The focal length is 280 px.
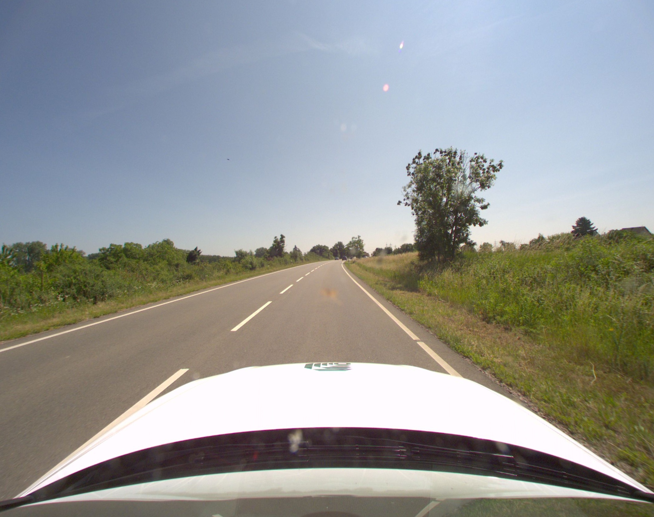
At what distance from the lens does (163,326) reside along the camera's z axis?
631cm

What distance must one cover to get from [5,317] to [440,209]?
18.3 metres

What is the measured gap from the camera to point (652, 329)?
4.22 meters

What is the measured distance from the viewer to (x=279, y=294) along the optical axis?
37.4ft

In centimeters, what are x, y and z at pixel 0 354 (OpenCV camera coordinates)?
(-521, 150, 449)

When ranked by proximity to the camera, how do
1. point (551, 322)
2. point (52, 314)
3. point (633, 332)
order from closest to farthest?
point (633, 332), point (551, 322), point (52, 314)

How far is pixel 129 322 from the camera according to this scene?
6.59 meters

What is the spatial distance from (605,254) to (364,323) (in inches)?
270

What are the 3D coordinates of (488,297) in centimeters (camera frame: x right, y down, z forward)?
(433, 104, 766)

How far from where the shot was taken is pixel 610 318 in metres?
4.31

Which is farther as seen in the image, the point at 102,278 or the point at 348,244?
the point at 348,244

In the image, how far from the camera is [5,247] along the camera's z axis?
153ft

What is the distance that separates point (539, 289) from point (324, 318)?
4.97 m

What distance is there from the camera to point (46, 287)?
10.1 metres

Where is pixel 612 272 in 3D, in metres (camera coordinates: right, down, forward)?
(6.60, 0.31, 6.64)

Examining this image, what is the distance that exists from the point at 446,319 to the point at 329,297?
456 cm

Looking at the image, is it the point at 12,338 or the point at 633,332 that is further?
the point at 12,338

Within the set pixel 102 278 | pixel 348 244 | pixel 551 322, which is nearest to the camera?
pixel 551 322

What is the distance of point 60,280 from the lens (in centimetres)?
1076

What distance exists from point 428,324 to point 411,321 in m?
0.48

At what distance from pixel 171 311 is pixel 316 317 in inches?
167

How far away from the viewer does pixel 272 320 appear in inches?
262

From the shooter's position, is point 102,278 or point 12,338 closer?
point 12,338
